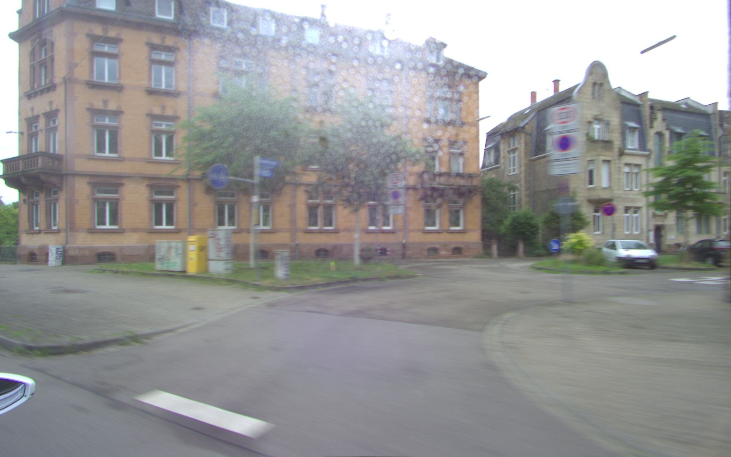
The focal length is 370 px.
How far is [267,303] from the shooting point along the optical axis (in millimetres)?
8482

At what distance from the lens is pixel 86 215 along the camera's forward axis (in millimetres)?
19550

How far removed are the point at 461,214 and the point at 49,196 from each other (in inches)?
986

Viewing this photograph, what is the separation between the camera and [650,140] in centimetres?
3283

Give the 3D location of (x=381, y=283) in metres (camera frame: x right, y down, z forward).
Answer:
(0.50, 1.51, 12.19)

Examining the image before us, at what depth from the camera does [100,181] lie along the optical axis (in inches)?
777

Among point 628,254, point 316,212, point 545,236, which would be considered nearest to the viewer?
point 628,254

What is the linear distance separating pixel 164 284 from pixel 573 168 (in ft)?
35.5

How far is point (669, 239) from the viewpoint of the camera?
33.4m

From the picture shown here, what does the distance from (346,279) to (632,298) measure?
7767 mm

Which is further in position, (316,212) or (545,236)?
(545,236)

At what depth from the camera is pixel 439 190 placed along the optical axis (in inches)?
1028

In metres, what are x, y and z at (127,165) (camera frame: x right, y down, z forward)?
(-12.86, -3.60, 20.14)

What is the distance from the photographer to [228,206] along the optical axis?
21834mm

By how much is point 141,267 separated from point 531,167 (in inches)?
1277

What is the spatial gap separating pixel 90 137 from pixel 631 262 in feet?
92.8

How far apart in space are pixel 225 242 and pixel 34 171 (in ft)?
49.2

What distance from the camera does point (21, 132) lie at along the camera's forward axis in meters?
21.7

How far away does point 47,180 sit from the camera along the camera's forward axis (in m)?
20.4

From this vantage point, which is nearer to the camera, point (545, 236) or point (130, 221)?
point (130, 221)

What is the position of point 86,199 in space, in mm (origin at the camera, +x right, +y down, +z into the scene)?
(-14599, -1800, 19535)

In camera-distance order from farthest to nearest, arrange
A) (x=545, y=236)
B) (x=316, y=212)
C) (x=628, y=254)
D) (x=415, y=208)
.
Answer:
(x=545, y=236)
(x=316, y=212)
(x=415, y=208)
(x=628, y=254)
